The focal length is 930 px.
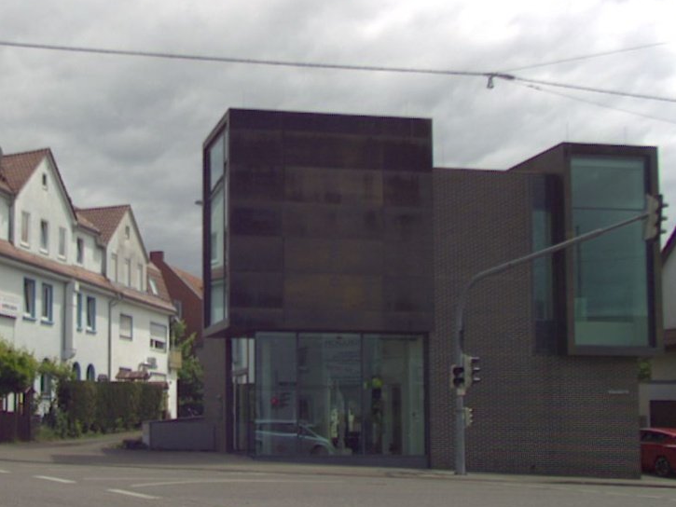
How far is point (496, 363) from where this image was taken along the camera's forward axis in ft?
95.0

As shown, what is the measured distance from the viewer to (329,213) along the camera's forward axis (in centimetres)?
2750

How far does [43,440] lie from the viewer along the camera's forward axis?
3157 cm

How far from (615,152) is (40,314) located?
919 inches

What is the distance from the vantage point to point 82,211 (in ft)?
167

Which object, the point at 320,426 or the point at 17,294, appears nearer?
the point at 17,294

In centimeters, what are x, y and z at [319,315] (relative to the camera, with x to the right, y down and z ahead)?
(-58, 168, 2683)

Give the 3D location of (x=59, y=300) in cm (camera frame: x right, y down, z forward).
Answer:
(-1272, 196, 4148)

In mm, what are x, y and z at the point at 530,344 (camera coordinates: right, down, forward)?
(5502, 2690, 29583)

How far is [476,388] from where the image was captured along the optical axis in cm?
2866

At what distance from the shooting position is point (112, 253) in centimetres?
4832

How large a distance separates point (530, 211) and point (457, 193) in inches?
93.8

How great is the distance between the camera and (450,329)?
28.6 m

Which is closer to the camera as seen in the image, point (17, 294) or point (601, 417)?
point (601, 417)

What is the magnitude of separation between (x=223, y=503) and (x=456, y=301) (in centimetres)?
1693

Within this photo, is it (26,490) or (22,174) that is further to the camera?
(22,174)

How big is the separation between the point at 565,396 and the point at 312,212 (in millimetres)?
9364

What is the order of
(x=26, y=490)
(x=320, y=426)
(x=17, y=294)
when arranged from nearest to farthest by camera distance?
(x=26, y=490) < (x=17, y=294) < (x=320, y=426)

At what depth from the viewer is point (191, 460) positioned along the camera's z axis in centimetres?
2625

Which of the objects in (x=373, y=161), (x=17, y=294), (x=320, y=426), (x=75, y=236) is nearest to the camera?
(x=373, y=161)

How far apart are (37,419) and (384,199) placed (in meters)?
14.3

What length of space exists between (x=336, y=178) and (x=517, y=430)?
8956 millimetres

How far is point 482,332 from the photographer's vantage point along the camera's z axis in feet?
95.2
